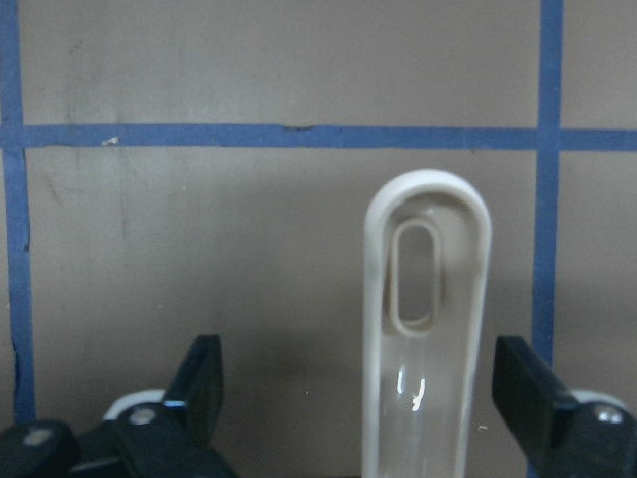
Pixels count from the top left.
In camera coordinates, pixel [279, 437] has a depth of 0.219 m.
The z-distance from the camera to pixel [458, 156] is 0.208 m.
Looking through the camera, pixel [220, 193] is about 0.213 m away.
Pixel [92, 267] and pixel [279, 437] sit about 0.114 m from each other.
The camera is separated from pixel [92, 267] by 0.217 m.
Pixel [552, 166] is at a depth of 0.207 m.
